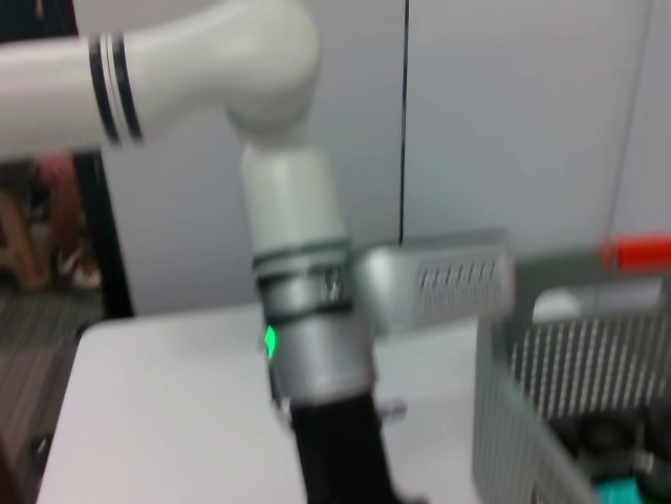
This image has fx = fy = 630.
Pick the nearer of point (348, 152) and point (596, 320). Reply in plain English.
Looks like point (596, 320).
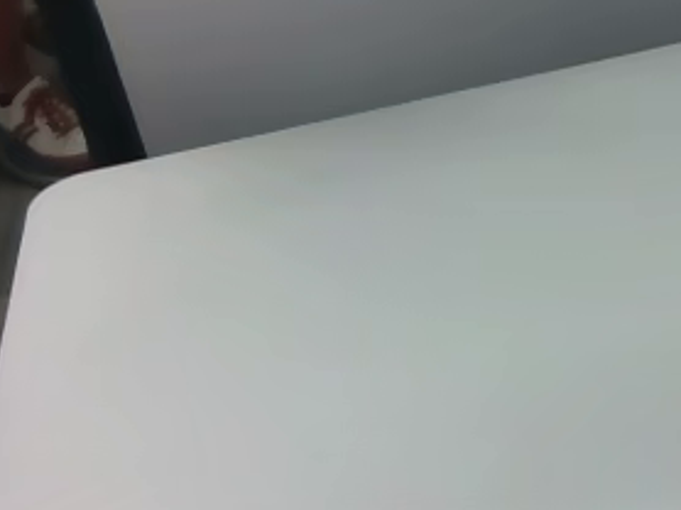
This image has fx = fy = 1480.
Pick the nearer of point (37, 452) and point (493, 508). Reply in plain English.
Looks like point (493, 508).
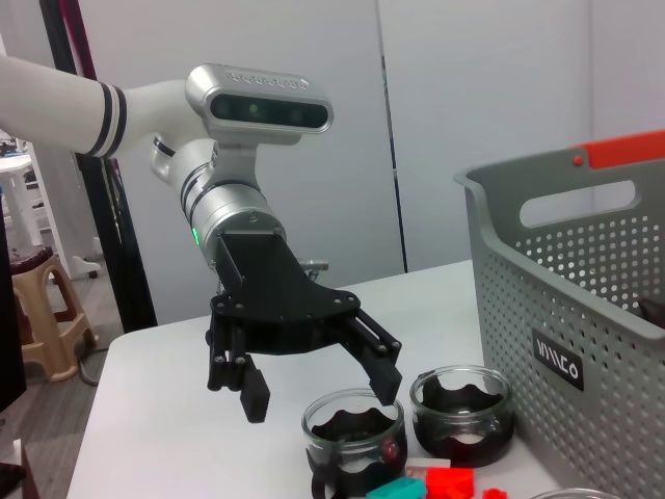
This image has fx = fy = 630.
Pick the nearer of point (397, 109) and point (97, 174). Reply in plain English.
Looks like point (397, 109).
